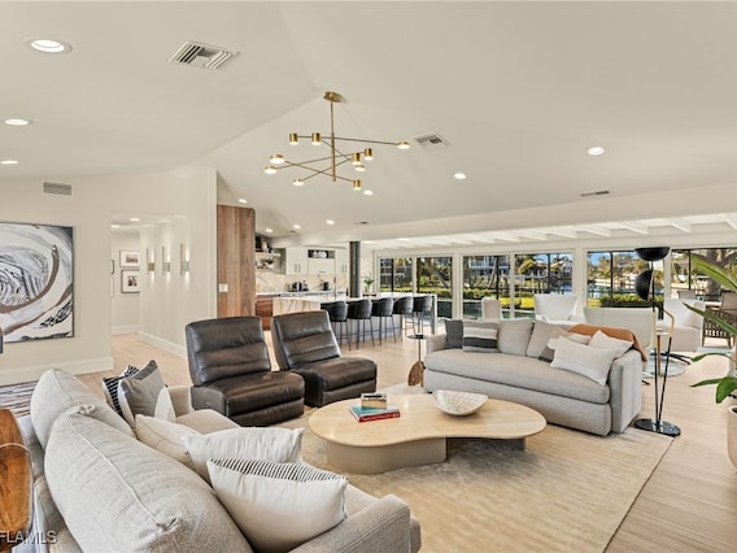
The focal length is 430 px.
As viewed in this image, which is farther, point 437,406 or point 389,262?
point 389,262

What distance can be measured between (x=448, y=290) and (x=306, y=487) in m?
10.9

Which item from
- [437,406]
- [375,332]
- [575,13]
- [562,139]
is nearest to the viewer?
[575,13]

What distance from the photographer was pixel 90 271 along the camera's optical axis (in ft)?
20.2

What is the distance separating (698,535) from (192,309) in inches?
268

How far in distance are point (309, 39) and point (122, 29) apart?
1315mm

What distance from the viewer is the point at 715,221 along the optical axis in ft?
23.0

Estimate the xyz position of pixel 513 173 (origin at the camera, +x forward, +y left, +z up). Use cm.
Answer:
(559, -193, 137)

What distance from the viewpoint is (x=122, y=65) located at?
2.54m

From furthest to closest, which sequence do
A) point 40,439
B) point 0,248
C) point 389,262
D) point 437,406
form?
point 389,262 > point 0,248 > point 437,406 > point 40,439

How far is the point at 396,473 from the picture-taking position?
306 cm

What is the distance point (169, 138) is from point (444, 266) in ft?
29.3

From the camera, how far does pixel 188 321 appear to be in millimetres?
7234

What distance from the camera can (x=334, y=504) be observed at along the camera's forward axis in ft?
4.34

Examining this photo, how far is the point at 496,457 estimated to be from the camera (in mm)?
3289

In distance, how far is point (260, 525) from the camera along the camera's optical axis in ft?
4.26

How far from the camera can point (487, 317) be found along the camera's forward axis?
28.3ft

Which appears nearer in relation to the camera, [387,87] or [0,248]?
[387,87]

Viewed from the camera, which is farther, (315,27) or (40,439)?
(315,27)

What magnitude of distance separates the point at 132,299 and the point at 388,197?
6554mm

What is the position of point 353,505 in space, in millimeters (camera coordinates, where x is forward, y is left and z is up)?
(1728, 58, -926)

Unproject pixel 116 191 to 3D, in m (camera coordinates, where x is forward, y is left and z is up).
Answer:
(6.45, 3.72, 1.26)

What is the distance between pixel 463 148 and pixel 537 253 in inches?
222
